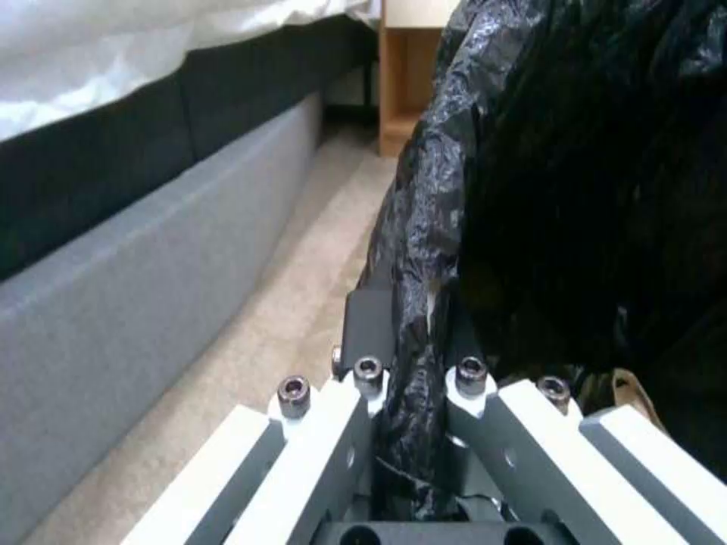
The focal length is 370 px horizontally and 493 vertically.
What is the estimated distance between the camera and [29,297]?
1.030 ft

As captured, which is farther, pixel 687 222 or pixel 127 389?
pixel 127 389

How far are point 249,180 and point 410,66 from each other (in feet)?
2.965

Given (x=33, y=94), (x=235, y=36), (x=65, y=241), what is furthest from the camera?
(x=235, y=36)

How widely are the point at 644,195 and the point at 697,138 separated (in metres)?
0.028

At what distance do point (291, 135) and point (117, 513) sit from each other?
1.919 feet

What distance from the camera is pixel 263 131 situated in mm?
661

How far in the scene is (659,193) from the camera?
178mm

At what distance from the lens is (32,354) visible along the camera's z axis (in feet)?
1.052

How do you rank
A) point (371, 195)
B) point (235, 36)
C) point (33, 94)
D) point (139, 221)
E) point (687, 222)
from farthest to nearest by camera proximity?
1. point (371, 195)
2. point (235, 36)
3. point (139, 221)
4. point (33, 94)
5. point (687, 222)

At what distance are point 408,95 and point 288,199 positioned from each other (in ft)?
2.416

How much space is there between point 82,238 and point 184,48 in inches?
7.52

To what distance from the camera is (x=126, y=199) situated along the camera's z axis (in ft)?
1.355

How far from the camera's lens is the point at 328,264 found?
70.3 centimetres

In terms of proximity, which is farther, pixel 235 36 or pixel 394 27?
pixel 394 27

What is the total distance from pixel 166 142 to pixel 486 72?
0.453 m

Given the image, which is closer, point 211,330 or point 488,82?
point 488,82

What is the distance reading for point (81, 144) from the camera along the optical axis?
13.83 inches

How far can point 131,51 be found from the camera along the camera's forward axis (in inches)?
13.82

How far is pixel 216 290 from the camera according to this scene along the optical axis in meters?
0.544

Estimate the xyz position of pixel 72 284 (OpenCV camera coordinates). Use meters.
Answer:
(-0.274, 0.007, 0.343)

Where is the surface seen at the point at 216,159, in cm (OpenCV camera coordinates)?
(-22.0, -12.7, 54.6)

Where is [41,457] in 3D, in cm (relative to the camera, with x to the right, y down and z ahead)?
(-30.4, 12.9, 34.5)
